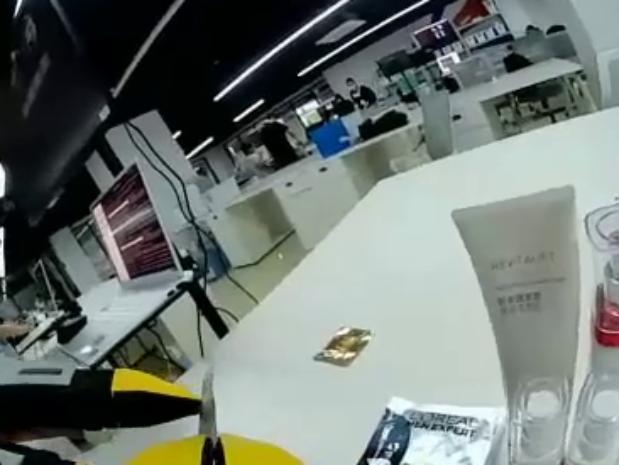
**Question:** So how far away from us is point (175, 159) in this picture?
A) 7.9 feet B) 11.1 feet C) 15.6 feet D) 22.0 feet
**Answer:** C) 15.6 feet

**Question:** Which one is farther, camera-wise: point (371, 82) or point (149, 352)?
A) point (149, 352) B) point (371, 82)
**Answer:** B) point (371, 82)

**Question:** Tell me the distance between point (371, 82) and point (149, 352).
A) 4.0 feet B) 17.1 feet C) 8.3 feet D) 1.9 feet
**Answer:** B) 17.1 feet

**Question:** Guess how far point (146, 322) is from the lens.
A) 1.8 feet B) 1.1 feet
**Answer:** A) 1.8 feet

**Question:** how about point (320, 425), is it farther than 0.7 feet from the camera
A) No B) Yes
**Answer:** B) Yes

**Question:** Where along the depth axis is point (301, 181), counting from the camera?
A) 35.6 feet B) 23.2 feet C) 9.8 feet D) 15.1 feet
**Answer:** C) 9.8 feet

